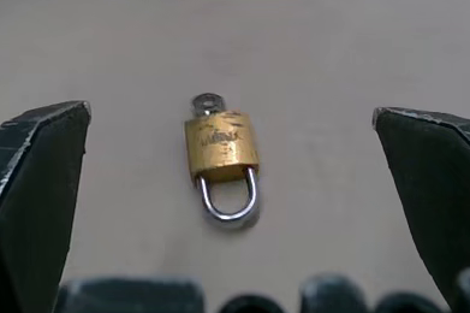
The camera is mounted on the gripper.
Prompt: Jaw opening for the brass padlock at column 221, row 149?
Response: 2.3 centimetres

